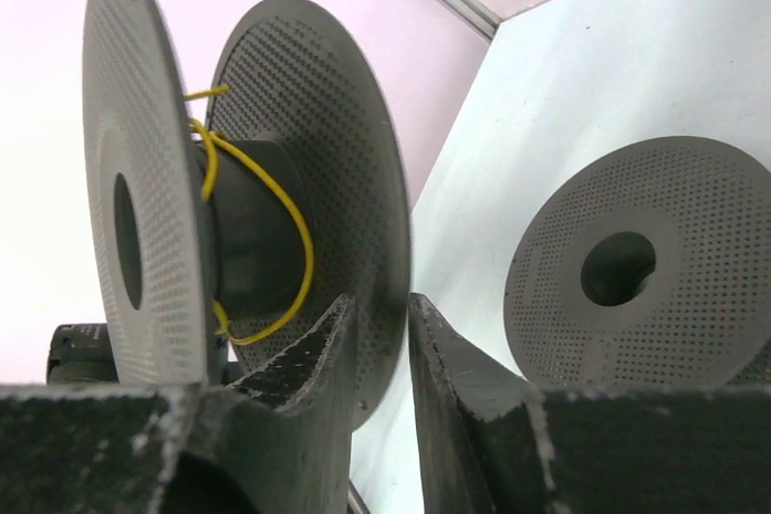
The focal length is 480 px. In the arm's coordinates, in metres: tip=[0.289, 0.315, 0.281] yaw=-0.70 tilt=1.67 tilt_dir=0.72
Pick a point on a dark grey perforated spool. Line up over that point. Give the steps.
Dark grey perforated spool: pixel (675, 199)
Where the gripper would land: (382, 305)
Offset right in the picture ≈ 0.057 m
Offset up in the picture ≈ 0.148 m
Picture right, in the arm's axes = (cos(yaw), sin(yaw)) = (cos(-0.70), sin(-0.70)) = (0.765, -0.644)
Picture up, in the arm's axes = (-sin(yaw), cos(yaw)) = (0.644, 0.765)
Move = offset right × picture right + offset up × picture up = 0.057 × (0.765, -0.644) + 0.148 × (0.644, 0.765) = (0.139, 0.077) m
Goal = tip + move = (0.289, 0.315) + (0.139, 0.077) = (0.428, 0.392) m
Distance to move = √(0.139² + 0.077²) = 0.159 m
Lined up before the move (within 0.02 m)? 0.159 ≥ 0.02, so no
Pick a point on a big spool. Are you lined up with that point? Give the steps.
Big spool: pixel (189, 251)
Where the gripper would land: (382, 305)
Offset right in the picture ≈ 0.002 m
Offset up in the picture ≈ -0.014 m (as if seen from straight overhead; perspective puts the point's pixel above the landing spot)
Picture right, in the arm's axes = (cos(yaw), sin(yaw)) = (cos(-0.70), sin(-0.70)) = (0.765, -0.644)
Picture up, in the arm's axes = (-sin(yaw), cos(yaw)) = (0.644, 0.765)
Move = offset right × picture right + offset up × picture up = 0.002 × (0.765, -0.644) + (-0.014) × (0.644, 0.765) = (-0.007, -0.012) m
Goal = tip + move = (0.289, 0.315) + (-0.007, -0.012) = (0.282, 0.303) m
Distance to move = √((-0.007)² + (-0.012)²) = 0.014 m
Lined up (within 0.02 m)? 0.014 < 0.02, so yes
